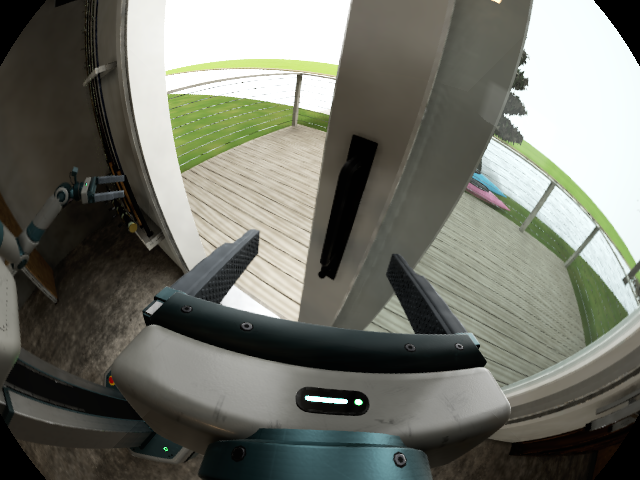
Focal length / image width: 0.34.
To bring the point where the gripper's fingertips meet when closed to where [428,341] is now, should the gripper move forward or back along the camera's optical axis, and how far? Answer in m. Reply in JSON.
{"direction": "back", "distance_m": 0.135}

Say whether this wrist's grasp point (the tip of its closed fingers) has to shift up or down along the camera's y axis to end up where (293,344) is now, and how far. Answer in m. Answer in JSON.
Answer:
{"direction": "down", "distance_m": 0.020}

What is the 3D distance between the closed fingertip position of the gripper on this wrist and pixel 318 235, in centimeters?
20.0

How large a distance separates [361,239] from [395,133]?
181 millimetres

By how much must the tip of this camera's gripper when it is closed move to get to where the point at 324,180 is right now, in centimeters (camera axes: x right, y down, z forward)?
(0.2, -10.3, 11.7)

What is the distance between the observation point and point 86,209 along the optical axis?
1.183m

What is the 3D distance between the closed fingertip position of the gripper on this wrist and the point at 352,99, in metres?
0.188

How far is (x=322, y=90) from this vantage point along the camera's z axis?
15218mm

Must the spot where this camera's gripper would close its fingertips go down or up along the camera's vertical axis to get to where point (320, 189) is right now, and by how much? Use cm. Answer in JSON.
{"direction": "up", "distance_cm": 9.2}

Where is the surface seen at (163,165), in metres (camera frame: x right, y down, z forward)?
(-0.660, -0.314, 0.723)

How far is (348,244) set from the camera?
380 mm

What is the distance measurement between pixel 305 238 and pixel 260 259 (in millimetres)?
386

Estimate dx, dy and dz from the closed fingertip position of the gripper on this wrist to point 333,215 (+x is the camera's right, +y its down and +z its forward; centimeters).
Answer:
(1.3, -4.5, 7.9)

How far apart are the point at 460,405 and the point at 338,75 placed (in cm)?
30.3

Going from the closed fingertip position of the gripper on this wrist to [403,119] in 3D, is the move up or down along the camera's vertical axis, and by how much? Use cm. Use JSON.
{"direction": "up", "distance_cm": 15.1}

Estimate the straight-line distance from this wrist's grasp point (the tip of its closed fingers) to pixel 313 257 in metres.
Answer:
0.249

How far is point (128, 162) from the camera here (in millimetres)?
796

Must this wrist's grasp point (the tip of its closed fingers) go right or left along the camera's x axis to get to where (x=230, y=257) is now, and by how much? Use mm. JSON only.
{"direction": "left", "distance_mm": 65}

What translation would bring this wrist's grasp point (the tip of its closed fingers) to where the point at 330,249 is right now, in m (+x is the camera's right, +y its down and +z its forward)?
(0.011, 0.002, 0.128)

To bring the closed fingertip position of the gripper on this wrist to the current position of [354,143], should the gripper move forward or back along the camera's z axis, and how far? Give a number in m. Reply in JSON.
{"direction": "forward", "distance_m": 0.052}
